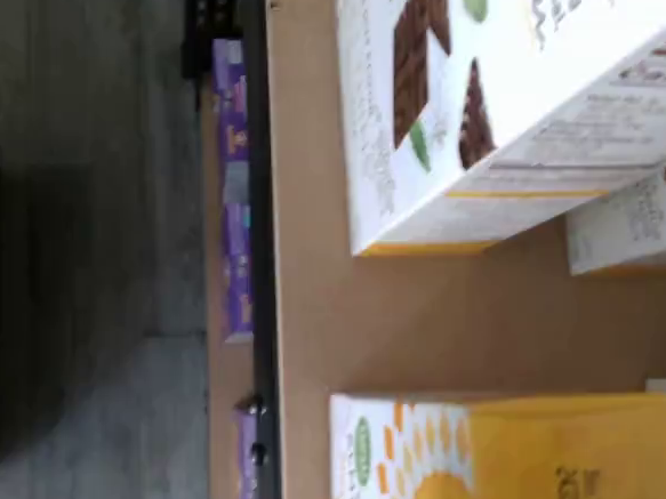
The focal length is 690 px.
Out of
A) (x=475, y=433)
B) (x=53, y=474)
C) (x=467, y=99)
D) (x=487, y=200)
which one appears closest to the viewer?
(x=475, y=433)

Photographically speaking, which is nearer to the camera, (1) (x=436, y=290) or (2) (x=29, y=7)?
(1) (x=436, y=290)

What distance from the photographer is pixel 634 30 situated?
102 millimetres

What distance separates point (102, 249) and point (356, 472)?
0.822 meters

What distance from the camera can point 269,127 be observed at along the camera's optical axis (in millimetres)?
288

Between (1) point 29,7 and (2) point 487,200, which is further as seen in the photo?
(1) point 29,7

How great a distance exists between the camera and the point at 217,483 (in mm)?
864

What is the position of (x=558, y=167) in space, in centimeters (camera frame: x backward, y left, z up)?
(-16.1, -5.3, 1.9)

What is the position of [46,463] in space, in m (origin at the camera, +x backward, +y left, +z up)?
(-0.894, 0.367, -0.273)

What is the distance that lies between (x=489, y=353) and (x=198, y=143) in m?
0.817

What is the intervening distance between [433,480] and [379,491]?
0.140 feet

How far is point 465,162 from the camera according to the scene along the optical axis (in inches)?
6.31

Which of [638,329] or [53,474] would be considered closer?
[638,329]

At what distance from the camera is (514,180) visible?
17.0 centimetres

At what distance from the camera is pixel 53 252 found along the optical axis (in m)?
0.947

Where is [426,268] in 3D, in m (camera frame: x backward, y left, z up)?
(-0.275, -0.038, -0.008)

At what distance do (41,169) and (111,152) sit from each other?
95 mm

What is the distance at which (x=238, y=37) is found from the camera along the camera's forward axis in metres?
0.910

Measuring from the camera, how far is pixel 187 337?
0.962 metres

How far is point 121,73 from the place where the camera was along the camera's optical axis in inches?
40.07

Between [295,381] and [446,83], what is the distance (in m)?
0.133

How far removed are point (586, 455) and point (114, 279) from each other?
89.8 centimetres

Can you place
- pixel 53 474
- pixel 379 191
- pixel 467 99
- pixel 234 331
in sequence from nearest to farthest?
pixel 467 99 < pixel 379 191 < pixel 234 331 < pixel 53 474
